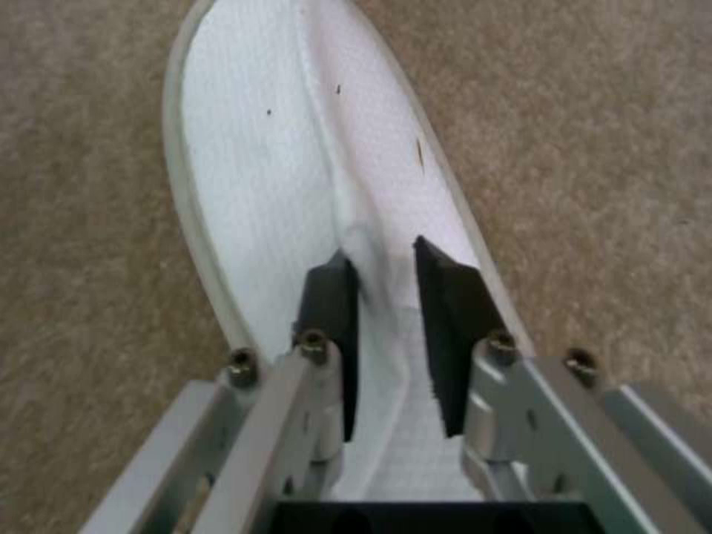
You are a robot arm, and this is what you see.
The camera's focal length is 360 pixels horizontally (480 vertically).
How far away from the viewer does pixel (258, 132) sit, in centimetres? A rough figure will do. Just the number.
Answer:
16
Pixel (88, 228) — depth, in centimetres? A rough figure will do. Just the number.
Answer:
16
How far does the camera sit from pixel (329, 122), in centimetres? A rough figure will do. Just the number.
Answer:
15
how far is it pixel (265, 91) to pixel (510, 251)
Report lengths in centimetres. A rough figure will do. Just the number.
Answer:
12
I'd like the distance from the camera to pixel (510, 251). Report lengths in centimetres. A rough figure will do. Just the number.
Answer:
16
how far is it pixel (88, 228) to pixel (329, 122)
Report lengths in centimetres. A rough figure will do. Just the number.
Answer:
12
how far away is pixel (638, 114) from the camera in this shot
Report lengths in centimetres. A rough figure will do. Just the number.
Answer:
19
